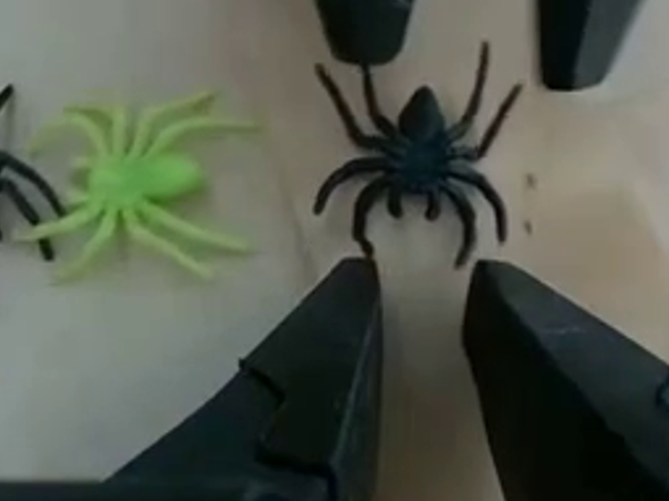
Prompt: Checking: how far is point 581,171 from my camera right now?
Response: 0.11 meters

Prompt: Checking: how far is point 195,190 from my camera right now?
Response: 0.12 meters

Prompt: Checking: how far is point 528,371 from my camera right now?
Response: 0.09 meters

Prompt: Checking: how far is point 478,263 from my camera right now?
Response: 0.11 meters

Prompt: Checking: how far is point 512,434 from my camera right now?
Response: 0.09 meters

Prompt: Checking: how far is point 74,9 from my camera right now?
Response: 0.13 meters

